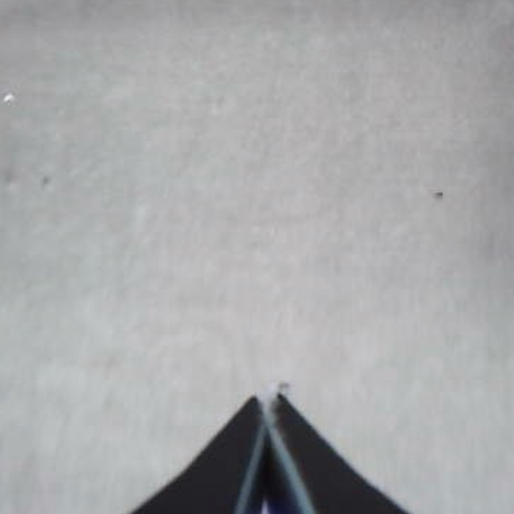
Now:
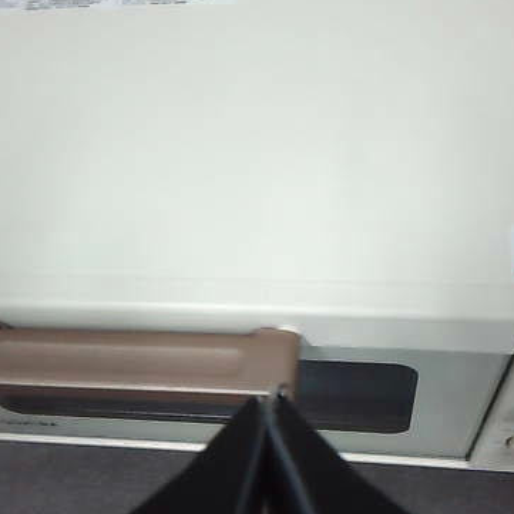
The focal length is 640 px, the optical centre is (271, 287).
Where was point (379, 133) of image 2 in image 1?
out of view
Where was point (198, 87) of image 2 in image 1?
out of view
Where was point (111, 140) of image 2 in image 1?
out of view
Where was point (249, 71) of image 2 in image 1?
out of view
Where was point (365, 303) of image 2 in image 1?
out of view
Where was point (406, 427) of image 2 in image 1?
out of view
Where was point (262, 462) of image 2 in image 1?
on the gripper
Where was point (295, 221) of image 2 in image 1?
out of view
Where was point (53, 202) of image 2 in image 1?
out of view
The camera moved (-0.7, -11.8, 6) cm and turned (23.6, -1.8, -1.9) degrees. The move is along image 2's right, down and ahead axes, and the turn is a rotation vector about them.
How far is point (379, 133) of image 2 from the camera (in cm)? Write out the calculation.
Match in image 1: out of view, so can't triangulate
Depth ≈ 26.4 cm
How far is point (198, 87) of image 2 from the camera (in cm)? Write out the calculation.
Match in image 1: out of view, so can't triangulate
Depth ≈ 29.1 cm
